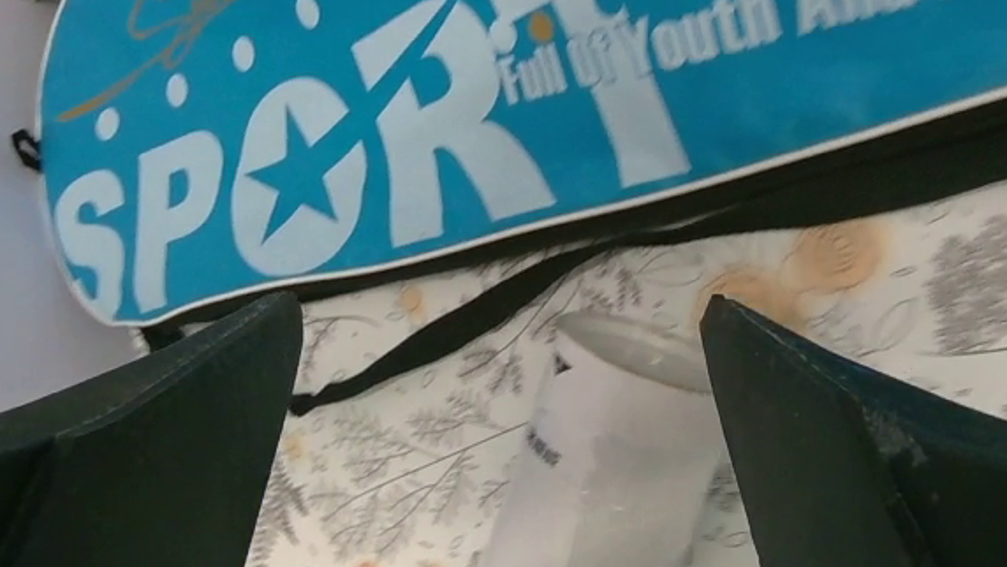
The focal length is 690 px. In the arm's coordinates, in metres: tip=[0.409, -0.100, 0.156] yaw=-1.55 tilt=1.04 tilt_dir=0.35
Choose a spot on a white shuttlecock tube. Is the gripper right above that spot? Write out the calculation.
White shuttlecock tube: pixel (602, 488)
Spot straight below the gripper: (678, 299)
Offset right in the image ≈ -0.007 m
Offset up in the image ≈ -0.058 m
Image right, in the arm's axes = (cos(yaw), sin(yaw)) = (cos(-1.55), sin(-1.55)) = (0.021, -1.000)
Image up, in the arm's axes = (-sin(yaw), cos(yaw)) = (1.000, 0.021)
Move = offset right · image right + offset up · image up = -0.007 · (0.021, -1.000) + (-0.058) · (1.000, 0.021) = (-0.058, 0.006) m
Goal = tip + move = (0.409, -0.100) + (-0.058, 0.006) = (0.351, -0.094) m
Length of the move = √((-0.058)² + 0.006²) = 0.058 m
Lined up (within 0.02 m)? 0.058 ≥ 0.02, so no
